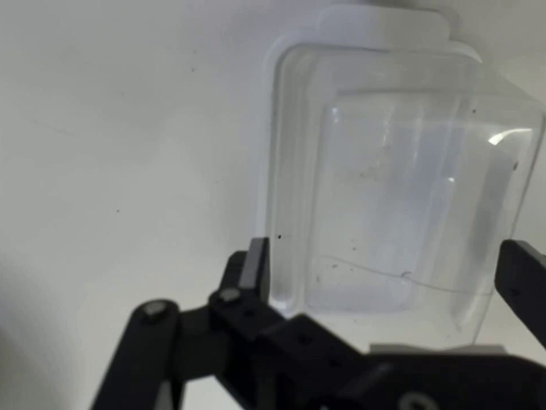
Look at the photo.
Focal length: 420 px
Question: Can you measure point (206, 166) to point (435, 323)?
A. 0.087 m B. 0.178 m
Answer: B

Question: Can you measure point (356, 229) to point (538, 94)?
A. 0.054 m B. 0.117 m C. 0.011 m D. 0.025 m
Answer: B

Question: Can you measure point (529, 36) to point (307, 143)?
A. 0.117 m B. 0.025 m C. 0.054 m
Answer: A

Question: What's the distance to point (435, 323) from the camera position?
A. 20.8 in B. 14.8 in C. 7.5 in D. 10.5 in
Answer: D

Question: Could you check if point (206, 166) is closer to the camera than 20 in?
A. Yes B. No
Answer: A

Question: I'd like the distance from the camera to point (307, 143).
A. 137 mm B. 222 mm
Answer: B

